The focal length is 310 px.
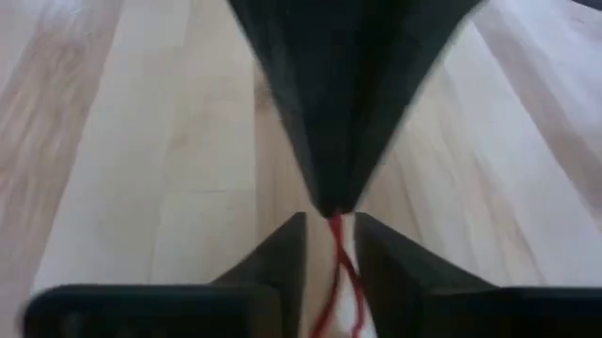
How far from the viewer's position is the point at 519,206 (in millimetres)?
161

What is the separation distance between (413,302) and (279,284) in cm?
2.8

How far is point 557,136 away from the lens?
7.47 inches

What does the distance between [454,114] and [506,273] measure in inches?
3.82

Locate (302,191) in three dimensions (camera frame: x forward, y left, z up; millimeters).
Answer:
(152, 0, -9)

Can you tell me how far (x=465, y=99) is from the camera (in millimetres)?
198

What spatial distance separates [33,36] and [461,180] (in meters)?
0.268

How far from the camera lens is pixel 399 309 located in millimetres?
70

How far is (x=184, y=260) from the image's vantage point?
0.425 ft

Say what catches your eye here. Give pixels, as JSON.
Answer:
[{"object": "band", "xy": [340, 258]}]

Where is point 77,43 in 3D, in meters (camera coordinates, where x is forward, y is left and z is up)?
(0.188, 0.139, 0.080)

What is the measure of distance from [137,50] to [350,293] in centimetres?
18.8

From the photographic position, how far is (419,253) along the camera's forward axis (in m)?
0.073

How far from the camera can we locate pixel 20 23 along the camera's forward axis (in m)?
0.191

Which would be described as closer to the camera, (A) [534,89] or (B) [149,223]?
(B) [149,223]

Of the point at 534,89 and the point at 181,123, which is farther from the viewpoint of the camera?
the point at 534,89

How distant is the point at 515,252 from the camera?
147 millimetres
